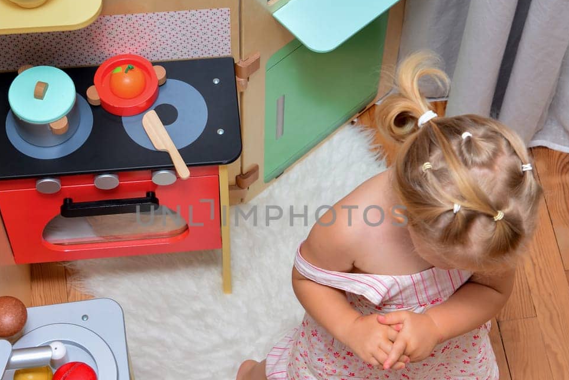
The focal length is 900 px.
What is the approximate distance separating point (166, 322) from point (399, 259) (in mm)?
623

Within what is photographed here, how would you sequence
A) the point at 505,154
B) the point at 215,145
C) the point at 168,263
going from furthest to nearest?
the point at 168,263
the point at 215,145
the point at 505,154

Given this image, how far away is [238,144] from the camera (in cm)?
138

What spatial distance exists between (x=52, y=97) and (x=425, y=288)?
61 cm

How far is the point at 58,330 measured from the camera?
113 centimetres

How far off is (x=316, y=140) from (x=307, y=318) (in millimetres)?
585

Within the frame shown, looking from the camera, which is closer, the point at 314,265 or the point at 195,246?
the point at 314,265

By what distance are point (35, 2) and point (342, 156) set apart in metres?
0.74

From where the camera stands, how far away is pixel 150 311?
5.27ft

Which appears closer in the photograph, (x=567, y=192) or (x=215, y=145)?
(x=215, y=145)

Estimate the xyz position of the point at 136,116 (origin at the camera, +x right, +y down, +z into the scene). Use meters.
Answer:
(-0.23, -0.11, 1.39)

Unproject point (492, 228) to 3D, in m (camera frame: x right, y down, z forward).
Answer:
(0.22, 0.04, 0.97)

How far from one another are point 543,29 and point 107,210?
810 mm

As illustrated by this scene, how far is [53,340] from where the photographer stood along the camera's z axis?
3.68 feet

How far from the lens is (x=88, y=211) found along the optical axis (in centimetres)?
140

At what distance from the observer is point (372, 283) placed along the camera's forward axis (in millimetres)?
1109

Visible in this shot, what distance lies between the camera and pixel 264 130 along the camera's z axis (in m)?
1.63

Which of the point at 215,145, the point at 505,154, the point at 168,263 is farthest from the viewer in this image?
the point at 168,263

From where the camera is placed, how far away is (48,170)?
133cm

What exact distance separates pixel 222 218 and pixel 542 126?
0.74m

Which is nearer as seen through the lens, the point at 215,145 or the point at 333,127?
the point at 215,145

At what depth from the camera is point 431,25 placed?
169 centimetres

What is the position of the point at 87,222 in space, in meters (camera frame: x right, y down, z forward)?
(-0.34, 0.06, 1.53)
